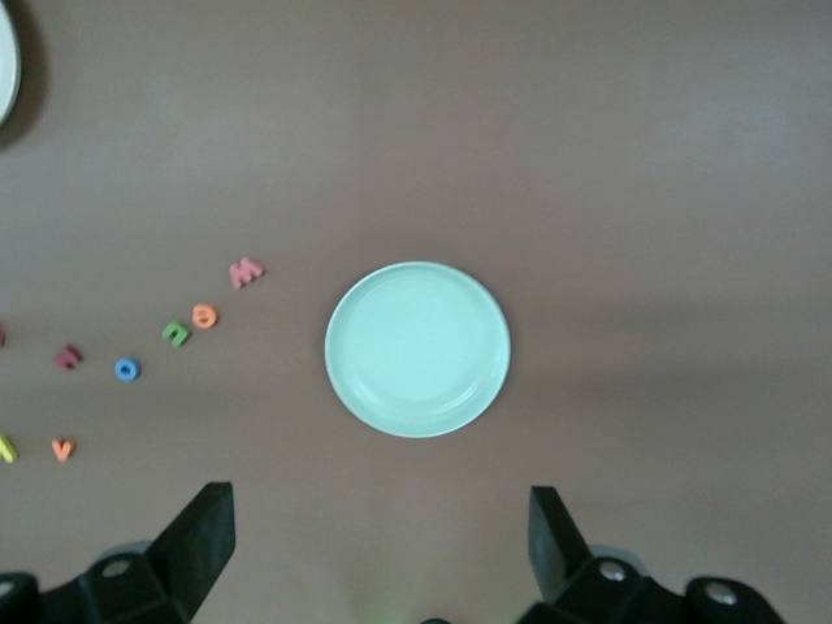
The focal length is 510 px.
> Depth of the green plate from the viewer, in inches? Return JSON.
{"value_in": 22.1}
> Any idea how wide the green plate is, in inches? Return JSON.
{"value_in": 7.9}
